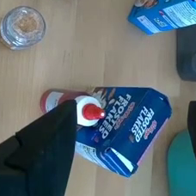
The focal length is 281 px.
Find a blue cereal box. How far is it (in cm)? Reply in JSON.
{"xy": [124, 128], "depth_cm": 24.6}
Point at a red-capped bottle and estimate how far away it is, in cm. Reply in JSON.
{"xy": [89, 111], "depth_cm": 25.3}
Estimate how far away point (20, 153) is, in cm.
6.5
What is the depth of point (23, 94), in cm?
32.1
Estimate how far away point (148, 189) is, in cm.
40.7
